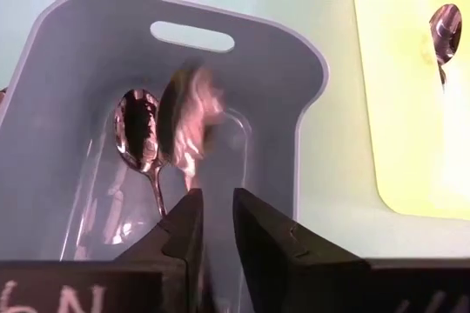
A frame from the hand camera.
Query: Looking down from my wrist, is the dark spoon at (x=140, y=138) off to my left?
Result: Yes.
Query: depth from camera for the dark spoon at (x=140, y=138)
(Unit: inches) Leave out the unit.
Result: 7.1
